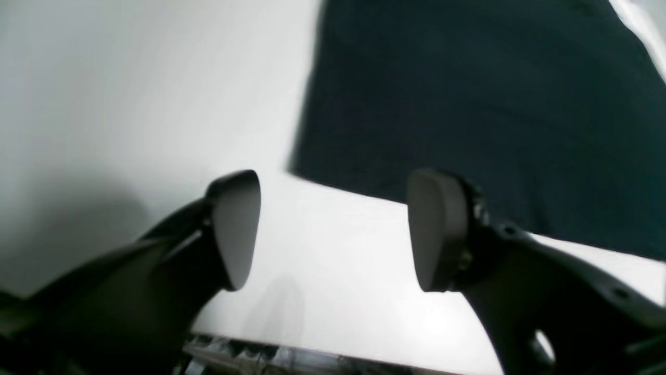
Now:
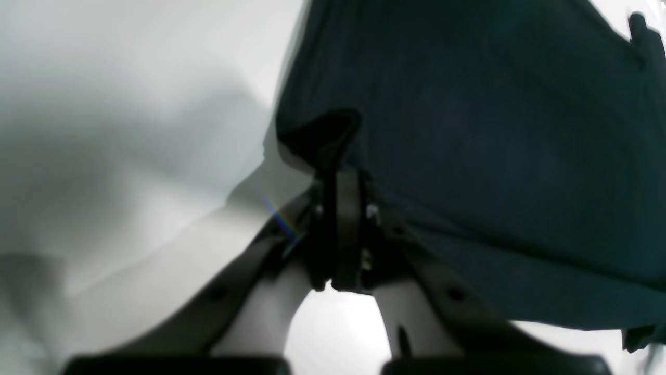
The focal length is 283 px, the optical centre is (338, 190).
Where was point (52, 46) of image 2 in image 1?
[171, 32]
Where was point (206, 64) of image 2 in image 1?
[266, 41]
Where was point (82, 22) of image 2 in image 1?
[190, 20]
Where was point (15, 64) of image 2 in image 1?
[148, 42]
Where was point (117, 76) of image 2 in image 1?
[210, 48]
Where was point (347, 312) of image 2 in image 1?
[391, 216]
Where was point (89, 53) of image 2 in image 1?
[193, 36]
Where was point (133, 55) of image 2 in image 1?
[220, 37]
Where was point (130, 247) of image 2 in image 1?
[215, 152]
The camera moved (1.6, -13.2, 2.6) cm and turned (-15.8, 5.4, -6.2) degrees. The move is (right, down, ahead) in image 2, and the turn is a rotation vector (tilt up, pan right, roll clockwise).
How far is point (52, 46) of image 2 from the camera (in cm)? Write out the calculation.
In image 1: (171, 32)
Lens distortion: too large to triangulate
Depth by eye ~ 15.7 cm
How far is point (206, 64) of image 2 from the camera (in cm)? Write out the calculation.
In image 1: (266, 41)
Lens distortion: small
Corrected for the turn = (266, 41) rotated by (15.8, -5.4, 6.2) degrees = (242, -98)
Shift in y = -98 - 64 = -162 px
Pixels from centre = -98 - 190 = -288 px
Depth = (focal length * move down - pixels from centre * move ahead) / shift = (283 * (-13.2) - (-288) * 2.6) / (-162) = (-3735.6 - (-748.8)) / (-162) = -2986.8 / (-162) = 18.4 cm
